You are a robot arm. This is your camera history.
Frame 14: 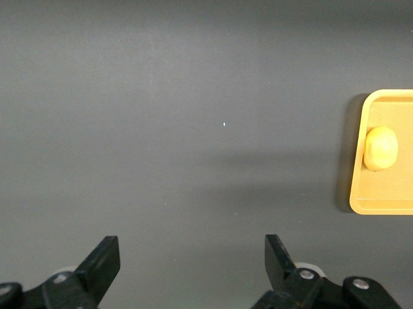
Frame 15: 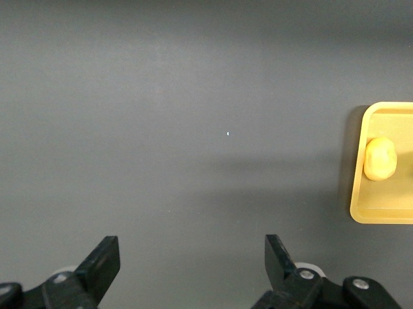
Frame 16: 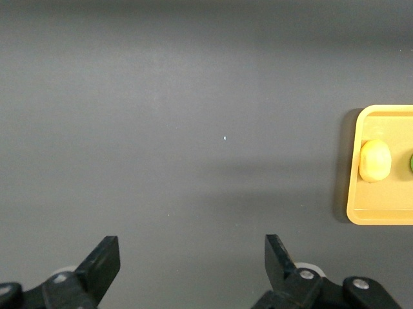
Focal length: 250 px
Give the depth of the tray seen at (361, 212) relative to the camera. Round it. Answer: 22 inches
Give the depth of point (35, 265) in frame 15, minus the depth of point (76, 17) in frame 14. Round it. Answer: 5 inches
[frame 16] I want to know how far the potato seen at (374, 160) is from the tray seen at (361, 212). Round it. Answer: 5 inches
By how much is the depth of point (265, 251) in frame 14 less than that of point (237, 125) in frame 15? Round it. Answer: 15 inches
